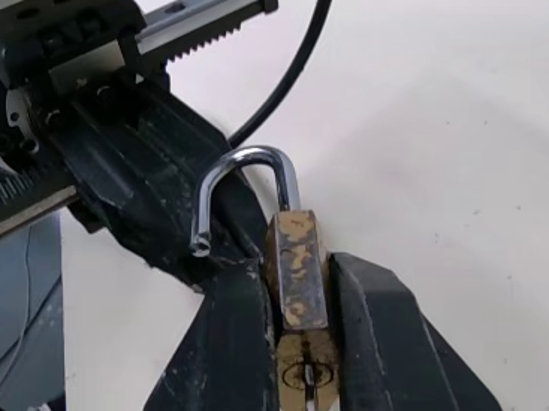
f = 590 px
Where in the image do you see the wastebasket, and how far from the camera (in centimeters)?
wastebasket not found
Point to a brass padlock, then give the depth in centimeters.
(296, 274), 8.9cm
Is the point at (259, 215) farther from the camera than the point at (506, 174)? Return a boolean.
false
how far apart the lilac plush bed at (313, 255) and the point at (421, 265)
no lilac plush bed visible
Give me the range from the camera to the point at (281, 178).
11.0cm
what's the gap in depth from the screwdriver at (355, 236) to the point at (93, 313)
not in frame
